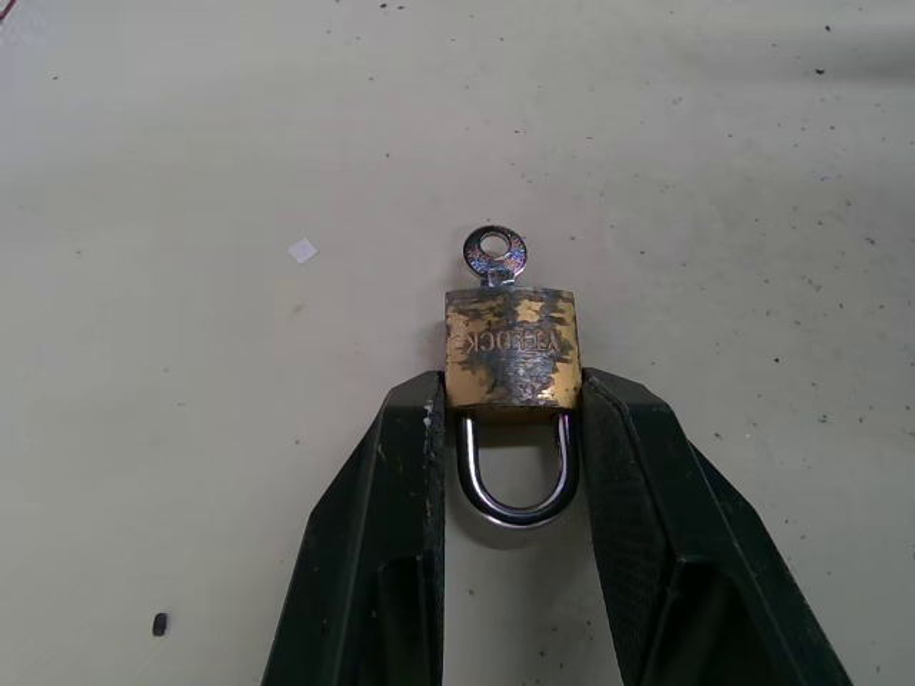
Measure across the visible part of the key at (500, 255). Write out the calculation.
Real span ≈ 1.3 cm
Opposite edges: (463, 255), (526, 255)
Span in the image = 526 − 463 = 63 px
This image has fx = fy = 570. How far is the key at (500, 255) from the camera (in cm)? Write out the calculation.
Distance from the camera = focal length × real span ÷ span in the image = 570 × 1.3 ÷ 63 = 11.8 cm
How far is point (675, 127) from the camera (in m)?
0.133
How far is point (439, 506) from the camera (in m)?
0.081
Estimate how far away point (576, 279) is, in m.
0.113
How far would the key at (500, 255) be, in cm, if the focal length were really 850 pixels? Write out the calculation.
Distance from the camera = focal length × real span ÷ span in the image = 850 × 1.3 ÷ 63 = 17.5 cm
